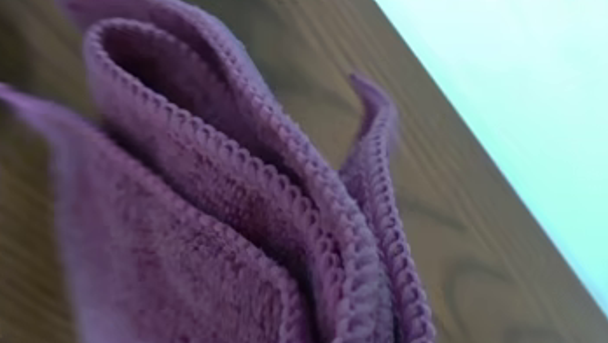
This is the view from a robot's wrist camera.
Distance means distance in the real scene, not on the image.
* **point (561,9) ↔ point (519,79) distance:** 0.063 m
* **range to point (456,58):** 0.398 m
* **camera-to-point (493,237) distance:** 0.449 m
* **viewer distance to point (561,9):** 0.343 m
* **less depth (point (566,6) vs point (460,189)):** Point (566,6)
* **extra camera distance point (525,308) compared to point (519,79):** 0.086 m
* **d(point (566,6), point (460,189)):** 0.145 m
